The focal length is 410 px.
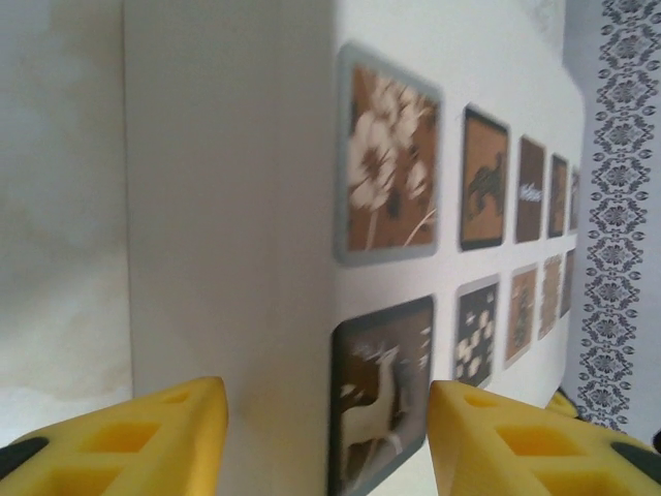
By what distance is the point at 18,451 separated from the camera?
0.201 ft

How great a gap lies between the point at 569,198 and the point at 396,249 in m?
0.18

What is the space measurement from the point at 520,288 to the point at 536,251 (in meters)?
0.03

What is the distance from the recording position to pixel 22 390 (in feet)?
0.35

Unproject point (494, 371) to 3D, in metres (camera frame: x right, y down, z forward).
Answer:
(0.061, 0.043, 0.144)

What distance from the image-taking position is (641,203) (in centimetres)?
58.6

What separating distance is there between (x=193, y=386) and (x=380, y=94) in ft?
0.23

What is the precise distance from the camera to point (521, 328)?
6.61 inches

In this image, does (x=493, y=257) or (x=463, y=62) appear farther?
(x=493, y=257)

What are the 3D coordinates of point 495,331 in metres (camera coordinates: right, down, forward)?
(0.060, 0.028, 0.141)

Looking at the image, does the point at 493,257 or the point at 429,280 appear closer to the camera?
the point at 429,280

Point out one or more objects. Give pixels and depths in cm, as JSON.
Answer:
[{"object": "box", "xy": [227, 207], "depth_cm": 9.1}]

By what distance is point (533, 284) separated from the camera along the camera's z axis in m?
0.18

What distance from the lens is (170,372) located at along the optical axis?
11.3 cm

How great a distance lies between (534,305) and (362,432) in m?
0.13

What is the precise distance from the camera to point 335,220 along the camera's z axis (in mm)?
73

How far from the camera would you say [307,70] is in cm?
7.4

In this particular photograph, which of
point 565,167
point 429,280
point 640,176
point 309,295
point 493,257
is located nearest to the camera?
point 309,295
